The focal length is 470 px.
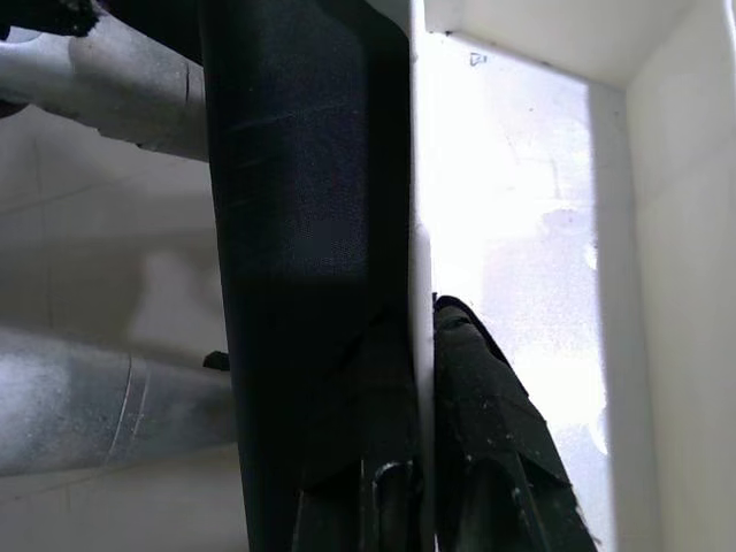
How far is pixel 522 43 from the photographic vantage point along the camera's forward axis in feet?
0.59

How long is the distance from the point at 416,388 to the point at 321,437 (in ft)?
0.05

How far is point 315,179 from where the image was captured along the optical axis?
135 mm

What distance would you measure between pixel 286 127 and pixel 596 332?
0.409ft

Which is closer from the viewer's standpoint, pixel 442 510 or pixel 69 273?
pixel 442 510

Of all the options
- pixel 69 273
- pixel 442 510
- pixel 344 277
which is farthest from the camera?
pixel 69 273

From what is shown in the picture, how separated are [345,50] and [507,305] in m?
0.10

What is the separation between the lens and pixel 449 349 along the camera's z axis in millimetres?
74

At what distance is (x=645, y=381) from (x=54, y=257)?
3.406 feet

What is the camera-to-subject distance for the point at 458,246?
0.470 ft

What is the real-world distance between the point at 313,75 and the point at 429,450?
0.12 meters

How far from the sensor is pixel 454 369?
7.0 centimetres

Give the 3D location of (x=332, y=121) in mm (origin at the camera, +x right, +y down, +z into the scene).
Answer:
(-11, -47, 138)

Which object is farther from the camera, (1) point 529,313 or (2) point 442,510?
(1) point 529,313

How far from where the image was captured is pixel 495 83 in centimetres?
16.5

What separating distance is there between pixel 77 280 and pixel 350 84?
0.94 m

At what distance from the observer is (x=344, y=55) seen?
0.14 meters

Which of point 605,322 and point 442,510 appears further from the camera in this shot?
point 605,322

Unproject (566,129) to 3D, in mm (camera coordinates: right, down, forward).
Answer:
(70, -53, 164)

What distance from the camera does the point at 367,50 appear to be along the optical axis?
14.1 cm

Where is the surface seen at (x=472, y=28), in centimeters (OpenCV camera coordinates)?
(4.2, -10.2, 18.6)

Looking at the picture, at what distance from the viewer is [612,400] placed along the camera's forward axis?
0.15 meters

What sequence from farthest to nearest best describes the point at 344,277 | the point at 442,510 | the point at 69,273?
the point at 69,273
the point at 344,277
the point at 442,510
